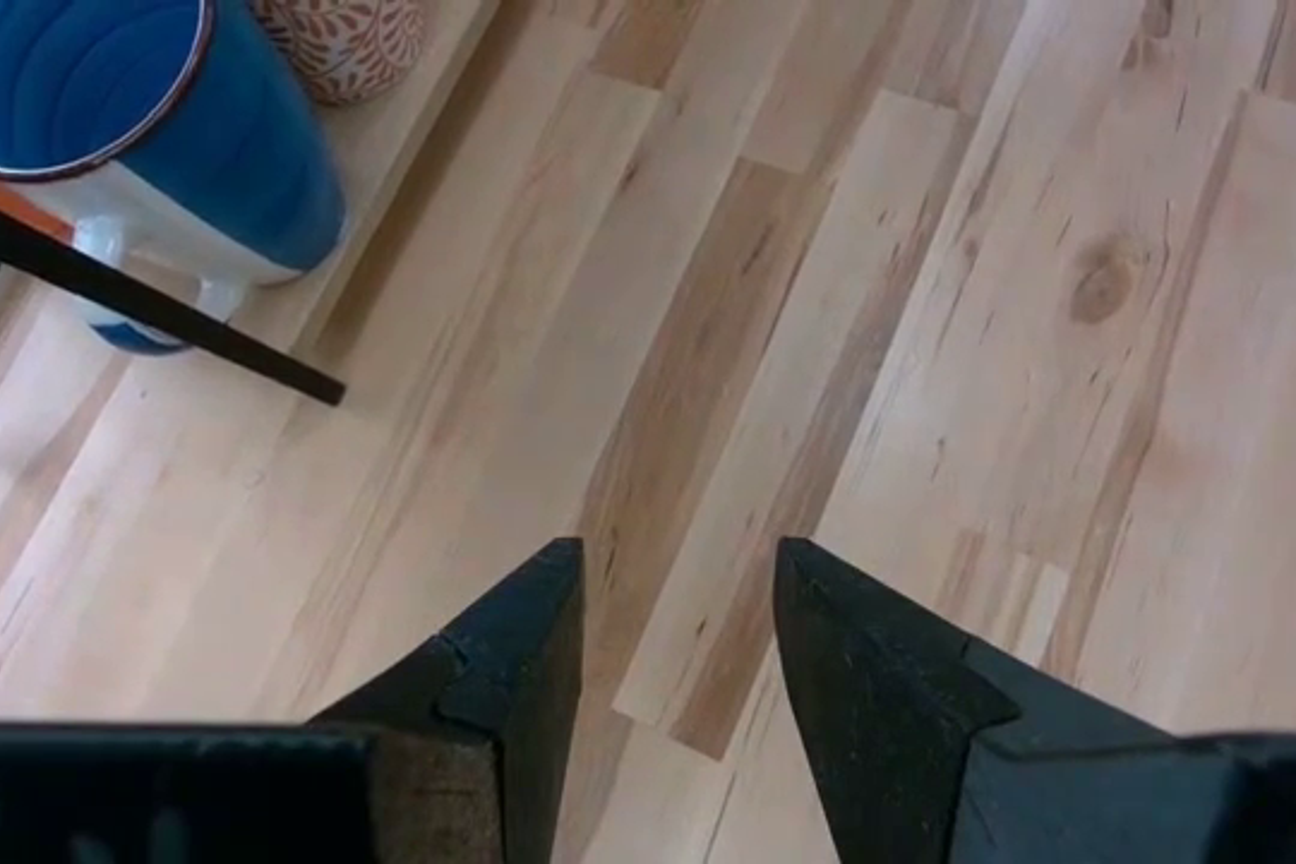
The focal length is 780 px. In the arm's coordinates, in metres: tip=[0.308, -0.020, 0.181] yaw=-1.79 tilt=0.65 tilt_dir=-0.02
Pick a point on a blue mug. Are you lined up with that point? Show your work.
Blue mug: at (121, 104)
Spot straight below the gripper: (726, 634)
Offset right in the image ~ -0.185 m
Offset up in the image ~ 0.162 m
Image right, in the arm's axes = (cos(yaw), sin(yaw)) = (cos(-1.79), sin(-1.79)) = (-0.217, -0.976)
Image up, in the arm's axes = (-sin(yaw), cos(yaw)) = (0.976, -0.217)
Move = offset right * image right + offset up * image up = -0.185 * (-0.217, -0.976) + 0.162 * (0.976, -0.217) = (0.198, 0.145) m
Target = tip + move = (0.308, -0.020) + (0.198, 0.145) = (0.506, 0.125) m
Length of the move = sqrt(0.198**2 + 0.145**2) = 0.245 m
Lined up (within 0.02 m)? 0.245 >= 0.02, so no
